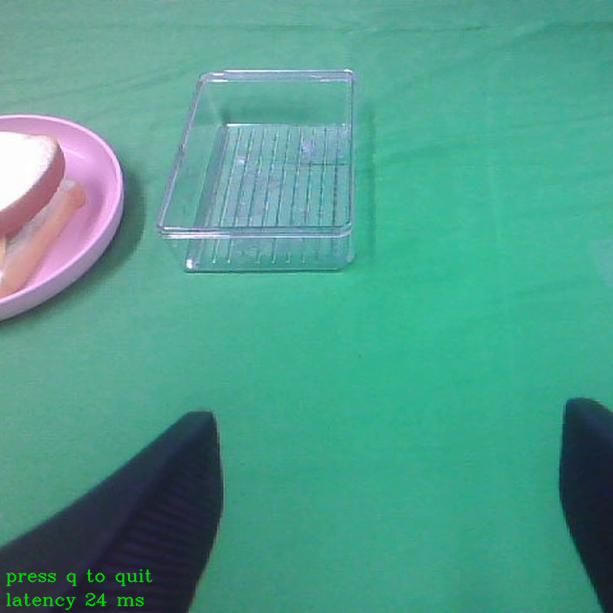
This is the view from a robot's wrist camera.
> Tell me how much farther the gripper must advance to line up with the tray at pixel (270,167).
About 43.9 centimetres
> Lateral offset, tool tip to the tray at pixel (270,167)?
Left: 8.6 centimetres
